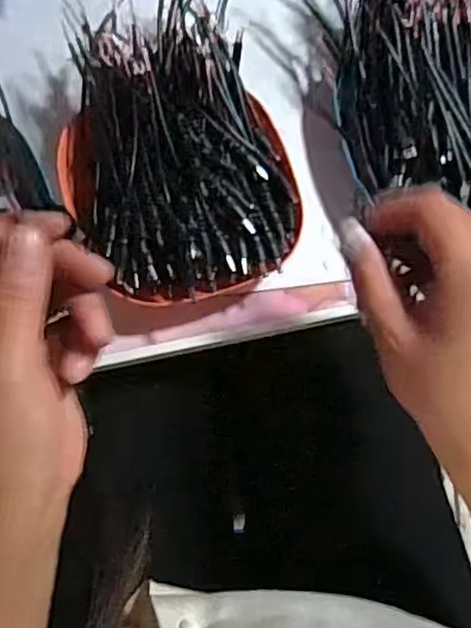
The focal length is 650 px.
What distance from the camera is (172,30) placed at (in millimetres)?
418

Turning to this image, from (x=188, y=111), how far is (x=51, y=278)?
6.45 inches

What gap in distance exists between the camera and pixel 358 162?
1.391 ft

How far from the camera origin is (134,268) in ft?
1.231

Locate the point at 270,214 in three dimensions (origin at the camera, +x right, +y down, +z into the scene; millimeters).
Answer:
(21, -57, 394)

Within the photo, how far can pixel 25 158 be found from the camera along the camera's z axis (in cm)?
40.1

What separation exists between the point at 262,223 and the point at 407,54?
0.144 meters

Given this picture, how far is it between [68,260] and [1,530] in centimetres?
11.5

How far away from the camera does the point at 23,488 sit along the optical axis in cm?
26.0

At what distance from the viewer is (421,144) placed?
0.420 m

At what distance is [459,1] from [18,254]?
12.71 inches

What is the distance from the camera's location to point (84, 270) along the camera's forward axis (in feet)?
0.913

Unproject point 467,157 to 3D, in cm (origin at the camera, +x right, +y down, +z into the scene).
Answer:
(14.5, -9.6, 41.8)

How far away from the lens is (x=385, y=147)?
1.386 feet

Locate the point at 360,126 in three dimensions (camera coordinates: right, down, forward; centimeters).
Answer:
(7.9, -11.7, 42.9)

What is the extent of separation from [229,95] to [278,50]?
0.084 meters

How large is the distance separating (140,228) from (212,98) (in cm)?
9.7

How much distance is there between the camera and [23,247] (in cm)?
26.7
